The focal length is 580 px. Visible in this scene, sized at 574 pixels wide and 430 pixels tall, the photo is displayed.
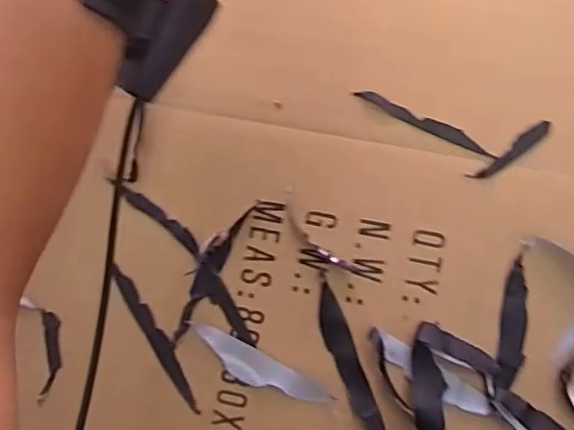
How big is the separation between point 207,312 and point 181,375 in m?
0.043

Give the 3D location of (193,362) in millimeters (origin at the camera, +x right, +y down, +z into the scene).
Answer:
(-58, 92, 374)

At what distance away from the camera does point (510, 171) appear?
0.356m

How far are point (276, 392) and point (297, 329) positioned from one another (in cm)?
4.0

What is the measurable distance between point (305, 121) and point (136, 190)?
120mm

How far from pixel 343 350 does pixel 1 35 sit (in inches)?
9.94

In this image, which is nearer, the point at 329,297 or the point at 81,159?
the point at 81,159

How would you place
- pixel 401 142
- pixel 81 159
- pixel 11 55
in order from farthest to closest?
pixel 401 142 > pixel 81 159 > pixel 11 55

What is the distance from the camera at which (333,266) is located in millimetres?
367

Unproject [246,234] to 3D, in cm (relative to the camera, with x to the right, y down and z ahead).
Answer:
(-2.6, 1.2, 37.6)

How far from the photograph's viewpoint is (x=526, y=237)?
351 mm

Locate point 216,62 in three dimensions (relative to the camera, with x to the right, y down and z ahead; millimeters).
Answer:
(-48, -103, 386)

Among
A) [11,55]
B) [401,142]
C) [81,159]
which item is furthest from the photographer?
[401,142]

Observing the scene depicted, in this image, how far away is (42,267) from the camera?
0.389 metres

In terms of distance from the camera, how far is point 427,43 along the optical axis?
0.395 metres

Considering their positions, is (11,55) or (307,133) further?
(307,133)

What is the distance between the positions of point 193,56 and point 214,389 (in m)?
0.215

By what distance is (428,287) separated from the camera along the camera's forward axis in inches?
14.19

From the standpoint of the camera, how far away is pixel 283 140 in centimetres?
37.6

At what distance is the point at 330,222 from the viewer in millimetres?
369

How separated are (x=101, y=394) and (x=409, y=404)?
0.193m

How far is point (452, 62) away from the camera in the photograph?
1.293 feet

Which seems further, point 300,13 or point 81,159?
point 300,13
